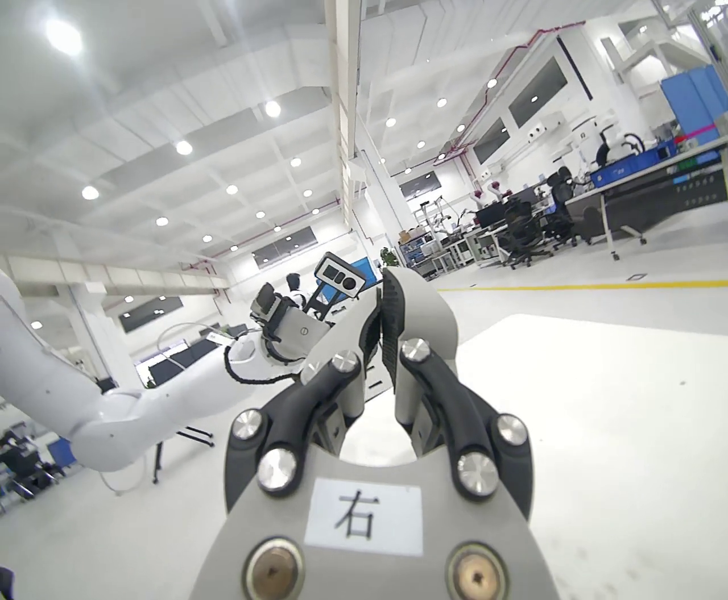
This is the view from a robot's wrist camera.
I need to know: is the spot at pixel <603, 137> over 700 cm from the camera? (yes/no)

No.

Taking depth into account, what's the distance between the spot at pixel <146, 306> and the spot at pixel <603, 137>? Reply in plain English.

The straight-line distance between the spot at pixel <146, 306> and the spot at pixel <603, 137> is 835 cm.

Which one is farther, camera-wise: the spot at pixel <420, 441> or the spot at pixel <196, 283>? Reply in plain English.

Between the spot at pixel <420, 441> and the spot at pixel <196, 283>, the one lying at greater depth is the spot at pixel <196, 283>.

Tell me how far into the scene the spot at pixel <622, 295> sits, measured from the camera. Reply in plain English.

The spot at pixel <622, 295> sits 186 cm from the camera.

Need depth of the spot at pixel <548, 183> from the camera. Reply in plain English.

Seen from the camera, the spot at pixel <548, 183> lies at a depth of 401 cm.

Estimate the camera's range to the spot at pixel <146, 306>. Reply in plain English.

The depth of the spot at pixel <146, 306> is 562 cm.

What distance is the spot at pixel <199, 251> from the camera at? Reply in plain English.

From where the picture was taken, the spot at pixel <199, 251> is about 587 cm away.

